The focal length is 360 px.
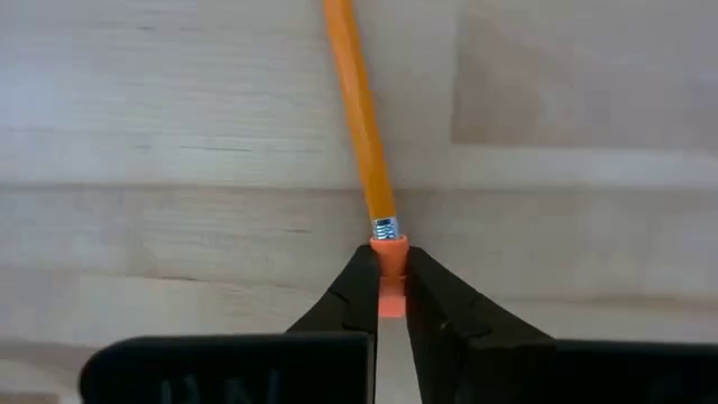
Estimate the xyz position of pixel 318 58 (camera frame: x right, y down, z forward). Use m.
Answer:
(-0.012, -0.039, 0.097)

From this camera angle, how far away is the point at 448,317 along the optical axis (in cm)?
6.6

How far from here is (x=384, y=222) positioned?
99 mm

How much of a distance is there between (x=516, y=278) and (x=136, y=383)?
99 millimetres

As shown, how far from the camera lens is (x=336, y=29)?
91 mm

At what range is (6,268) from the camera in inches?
4.68

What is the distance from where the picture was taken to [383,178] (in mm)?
98

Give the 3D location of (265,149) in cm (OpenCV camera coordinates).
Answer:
(-2.8, -1.6, 10.4)

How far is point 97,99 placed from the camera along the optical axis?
0.103 m

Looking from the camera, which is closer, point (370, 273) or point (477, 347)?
point (477, 347)

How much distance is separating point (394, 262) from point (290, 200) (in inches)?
1.38

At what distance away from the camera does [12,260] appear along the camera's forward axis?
11.8 centimetres

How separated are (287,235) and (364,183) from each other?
29mm

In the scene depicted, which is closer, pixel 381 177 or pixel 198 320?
pixel 381 177

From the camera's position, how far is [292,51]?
0.097 m

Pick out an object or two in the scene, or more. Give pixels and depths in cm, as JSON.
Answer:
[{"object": "pencil", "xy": [357, 112], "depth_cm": 9.4}]

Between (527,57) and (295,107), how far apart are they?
6.2 centimetres

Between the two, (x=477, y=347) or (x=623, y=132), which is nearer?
(x=477, y=347)
